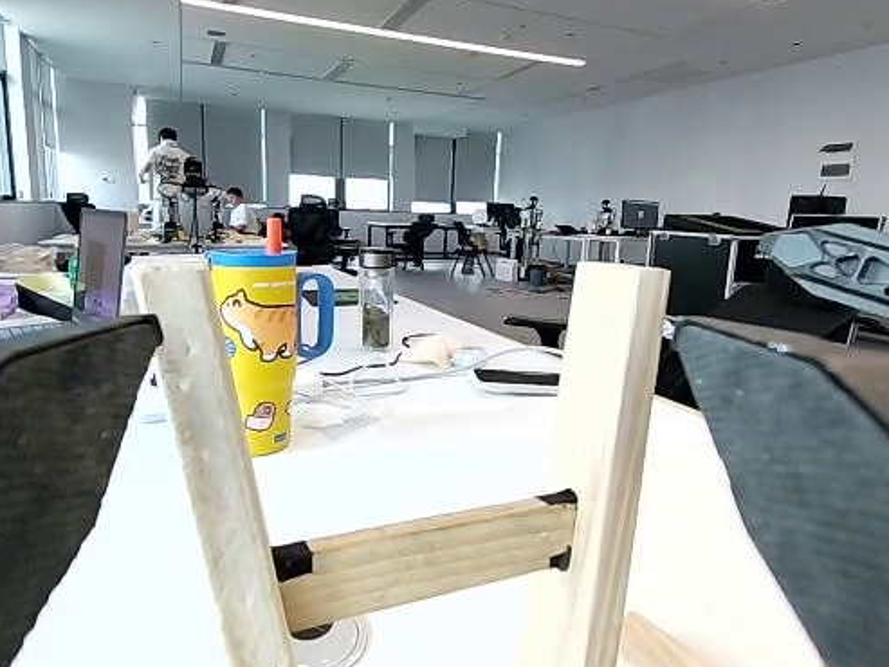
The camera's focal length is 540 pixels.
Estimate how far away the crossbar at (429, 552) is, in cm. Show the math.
True size ≈ 2.7 cm
Edges: (423, 518), (438, 596)
Apparent size = sqrt((438 - 423)^2 + (596 - 518)^2) = 79 px
Depth = focal length * true size / apparent size = 540 * 2.7 / 79 = 18.5 cm
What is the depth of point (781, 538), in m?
0.06
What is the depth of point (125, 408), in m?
0.08
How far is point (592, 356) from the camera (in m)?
0.22
